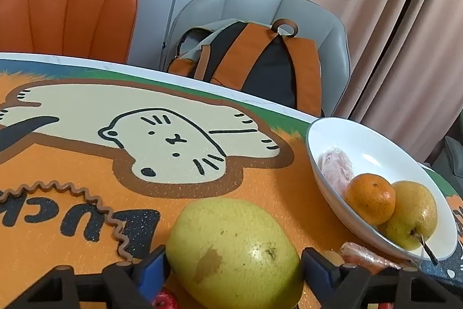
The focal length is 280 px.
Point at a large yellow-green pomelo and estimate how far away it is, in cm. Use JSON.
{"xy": [235, 259], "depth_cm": 11.4}
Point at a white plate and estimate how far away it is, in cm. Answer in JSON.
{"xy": [363, 144], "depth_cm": 32.1}
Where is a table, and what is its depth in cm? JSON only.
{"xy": [53, 168], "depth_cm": 18.4}
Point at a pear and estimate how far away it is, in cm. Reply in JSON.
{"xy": [412, 215], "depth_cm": 18.7}
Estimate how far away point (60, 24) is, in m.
0.616
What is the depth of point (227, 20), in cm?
60.3
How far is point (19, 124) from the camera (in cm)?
20.3
